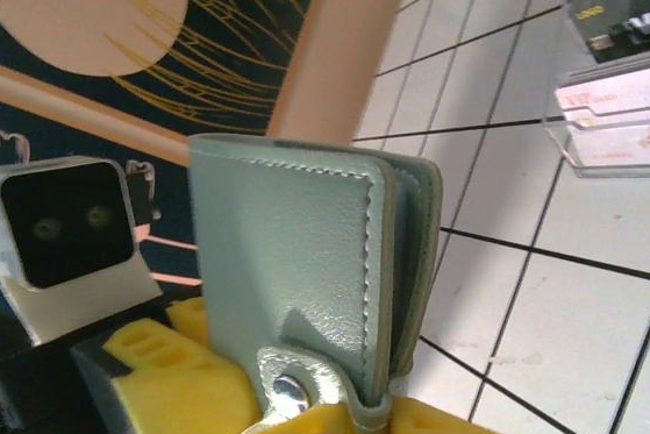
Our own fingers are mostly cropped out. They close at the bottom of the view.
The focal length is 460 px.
Q: how far left-right is the sage-green snap-strap card holder near (316, 236) relative to the hand
Use inches. Digits only. Use signs: + is right.
A: -0.4
Q: in my own camera frame should I move up or down so I'm pointing straight at the sage-green snap-strap card holder near (316, 236)
A: up
Q: Along the approach direction, how far must the gripper still advance to reach the sage-green snap-strap card holder near (316, 236) (inches)? Digits only.
A: 0.5
